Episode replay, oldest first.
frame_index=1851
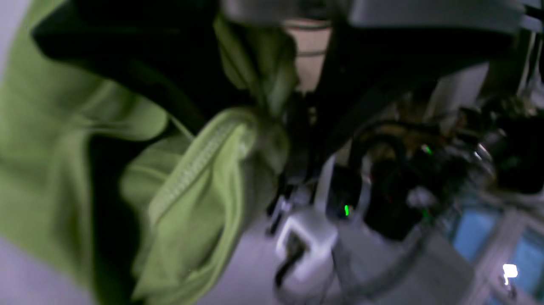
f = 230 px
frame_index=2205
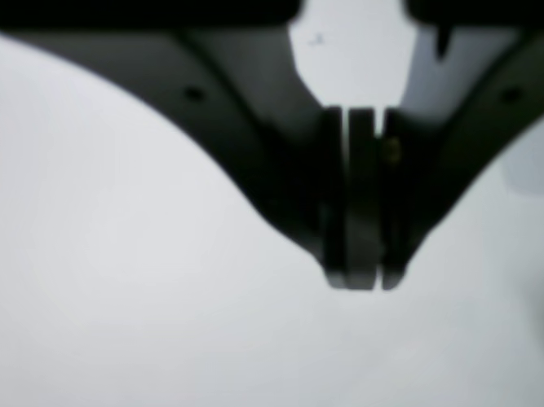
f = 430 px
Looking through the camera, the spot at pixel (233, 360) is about 9.3 inches away.
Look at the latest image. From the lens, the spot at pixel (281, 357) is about 8.9 inches away.
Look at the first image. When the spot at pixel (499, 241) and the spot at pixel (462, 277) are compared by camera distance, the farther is the spot at pixel (499, 241).
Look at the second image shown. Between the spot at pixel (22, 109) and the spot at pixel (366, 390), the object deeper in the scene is the spot at pixel (22, 109).
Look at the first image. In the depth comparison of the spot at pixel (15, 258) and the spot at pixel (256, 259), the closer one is the spot at pixel (15, 258).
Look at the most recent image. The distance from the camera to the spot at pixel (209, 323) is 9.3 inches.
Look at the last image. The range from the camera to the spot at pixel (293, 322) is 8.8 inches.
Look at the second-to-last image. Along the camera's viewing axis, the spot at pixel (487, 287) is 48.5 inches out.
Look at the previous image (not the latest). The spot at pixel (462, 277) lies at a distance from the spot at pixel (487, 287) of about 37.1 inches.
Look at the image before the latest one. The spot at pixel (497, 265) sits 50.0 inches from the camera.
